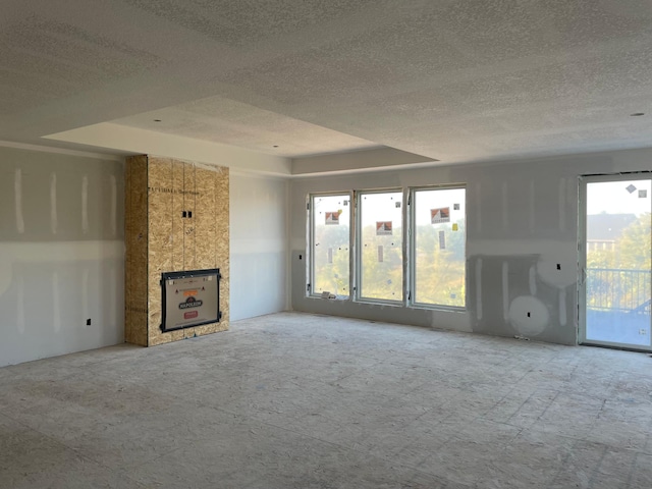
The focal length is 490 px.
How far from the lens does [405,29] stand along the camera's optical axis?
8.27 feet

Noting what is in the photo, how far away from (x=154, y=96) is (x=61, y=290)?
11.4 feet

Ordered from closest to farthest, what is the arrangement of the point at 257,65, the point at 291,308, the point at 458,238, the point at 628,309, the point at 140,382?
the point at 257,65 → the point at 140,382 → the point at 628,309 → the point at 458,238 → the point at 291,308

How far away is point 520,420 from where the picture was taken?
12.9 ft

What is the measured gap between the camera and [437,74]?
3.25 m

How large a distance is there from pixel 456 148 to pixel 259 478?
176 inches

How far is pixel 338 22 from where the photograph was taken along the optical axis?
2.43 m

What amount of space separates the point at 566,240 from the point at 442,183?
2.00m

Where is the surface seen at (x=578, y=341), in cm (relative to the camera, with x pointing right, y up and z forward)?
(338, -130, 657)

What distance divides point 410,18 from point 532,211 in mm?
5165

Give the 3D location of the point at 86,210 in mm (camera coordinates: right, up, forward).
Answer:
(-3070, 437, 6281)

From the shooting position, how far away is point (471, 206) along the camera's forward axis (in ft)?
24.3

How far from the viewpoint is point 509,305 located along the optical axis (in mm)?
7074

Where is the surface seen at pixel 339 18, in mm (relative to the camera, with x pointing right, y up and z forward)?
(67, 1095, 2383)

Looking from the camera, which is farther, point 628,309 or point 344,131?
point 628,309

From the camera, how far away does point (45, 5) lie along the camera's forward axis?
2242mm

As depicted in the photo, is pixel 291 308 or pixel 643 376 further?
pixel 291 308

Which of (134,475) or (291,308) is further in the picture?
(291,308)

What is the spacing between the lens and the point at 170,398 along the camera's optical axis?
445 cm

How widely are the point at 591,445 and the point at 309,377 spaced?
103 inches

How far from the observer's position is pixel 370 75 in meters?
3.27

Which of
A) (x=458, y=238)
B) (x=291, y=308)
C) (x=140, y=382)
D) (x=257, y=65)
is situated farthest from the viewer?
(x=291, y=308)

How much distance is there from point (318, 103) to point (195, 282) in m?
4.02
